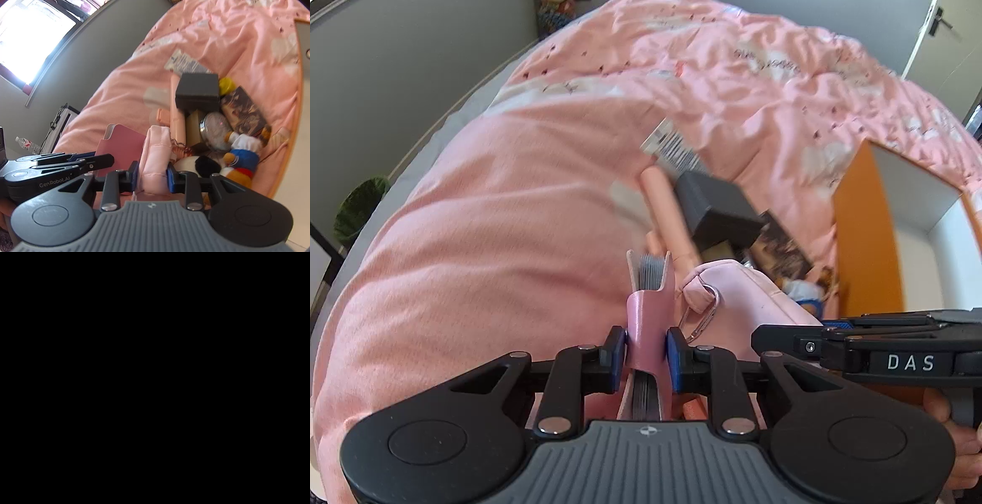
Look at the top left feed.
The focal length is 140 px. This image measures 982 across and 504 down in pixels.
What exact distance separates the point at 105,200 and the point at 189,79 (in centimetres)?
24.0

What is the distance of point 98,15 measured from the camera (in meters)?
1.094

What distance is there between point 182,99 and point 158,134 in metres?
0.105

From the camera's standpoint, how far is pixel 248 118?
198 millimetres

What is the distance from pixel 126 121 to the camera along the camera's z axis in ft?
0.887

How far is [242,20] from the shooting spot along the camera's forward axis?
27.2 centimetres

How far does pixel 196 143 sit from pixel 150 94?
0.468 ft

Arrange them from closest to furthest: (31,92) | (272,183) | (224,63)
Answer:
(272,183), (224,63), (31,92)

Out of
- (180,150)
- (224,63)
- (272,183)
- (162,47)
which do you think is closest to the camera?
(272,183)

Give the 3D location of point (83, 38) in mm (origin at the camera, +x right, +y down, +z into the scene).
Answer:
(-676, -895, 1096)

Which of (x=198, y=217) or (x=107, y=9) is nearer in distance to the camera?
(x=198, y=217)

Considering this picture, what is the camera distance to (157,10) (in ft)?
4.835

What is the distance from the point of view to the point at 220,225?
0.043 m

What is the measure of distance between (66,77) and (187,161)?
1.351m

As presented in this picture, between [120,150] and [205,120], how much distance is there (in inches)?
5.35

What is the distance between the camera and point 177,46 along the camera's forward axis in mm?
316

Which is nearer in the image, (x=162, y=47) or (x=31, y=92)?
(x=162, y=47)

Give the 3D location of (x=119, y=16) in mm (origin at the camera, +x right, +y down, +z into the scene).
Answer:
(-371, -1278, 1229)

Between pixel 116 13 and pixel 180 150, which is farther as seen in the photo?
pixel 116 13

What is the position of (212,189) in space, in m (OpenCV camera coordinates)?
(0.036, 0.036, 0.076)

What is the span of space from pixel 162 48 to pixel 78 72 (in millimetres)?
1165

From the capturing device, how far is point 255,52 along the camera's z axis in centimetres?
21.3

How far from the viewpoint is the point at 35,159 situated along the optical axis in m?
0.153
